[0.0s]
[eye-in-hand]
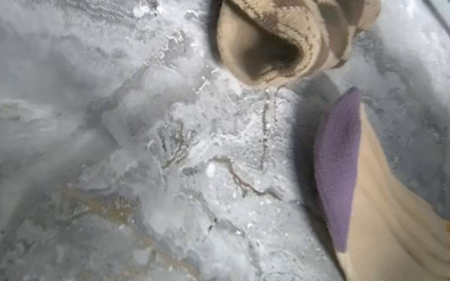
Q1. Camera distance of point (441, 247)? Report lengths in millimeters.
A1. 287 millimetres.

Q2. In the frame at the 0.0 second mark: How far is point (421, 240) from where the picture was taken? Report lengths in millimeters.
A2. 267 millimetres.

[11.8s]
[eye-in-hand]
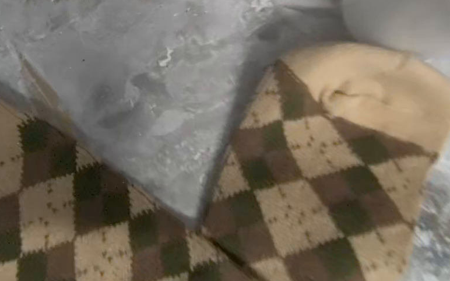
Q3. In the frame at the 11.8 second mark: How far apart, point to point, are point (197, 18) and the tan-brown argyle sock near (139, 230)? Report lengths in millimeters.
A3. 86 millimetres.

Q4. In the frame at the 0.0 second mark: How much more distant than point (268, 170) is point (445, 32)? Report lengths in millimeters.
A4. 191 millimetres.

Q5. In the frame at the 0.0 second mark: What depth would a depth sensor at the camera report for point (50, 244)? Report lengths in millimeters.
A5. 108 millimetres.

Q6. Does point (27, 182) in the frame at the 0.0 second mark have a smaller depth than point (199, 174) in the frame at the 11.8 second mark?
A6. Yep.

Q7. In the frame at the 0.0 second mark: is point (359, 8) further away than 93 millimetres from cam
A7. Yep.

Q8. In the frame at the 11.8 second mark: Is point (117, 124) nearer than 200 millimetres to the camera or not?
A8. Yep.

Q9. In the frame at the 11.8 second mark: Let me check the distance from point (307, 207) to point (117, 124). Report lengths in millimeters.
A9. 81 millimetres.

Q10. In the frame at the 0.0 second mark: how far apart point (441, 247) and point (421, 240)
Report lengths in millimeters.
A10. 29 millimetres.

